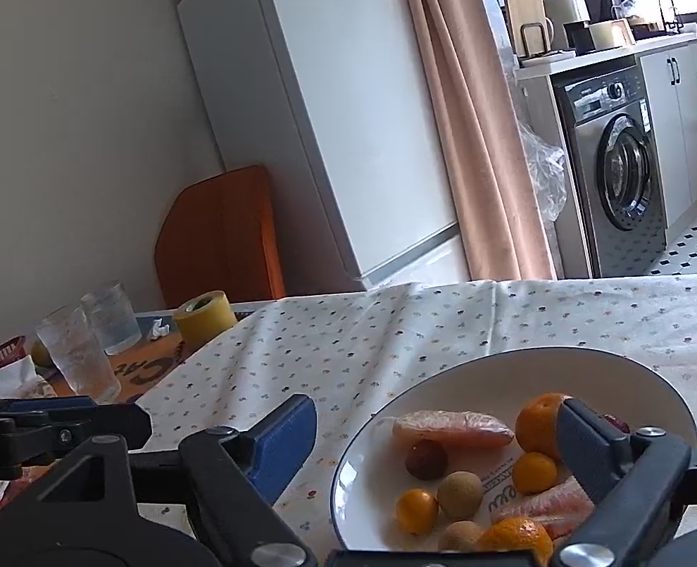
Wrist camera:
- How far off is the point at column 424, row 67 from whoever took this picture? Answer in cm.
- 122.5 cm
- Quick check: how far is the point at column 198, row 47 from the point at column 226, row 317? Answer in cm.
- 101.1 cm
- Give an estimate of the distance between the point at column 645, row 503 and the point at column 483, row 344. Answer in cm.
- 40.1 cm
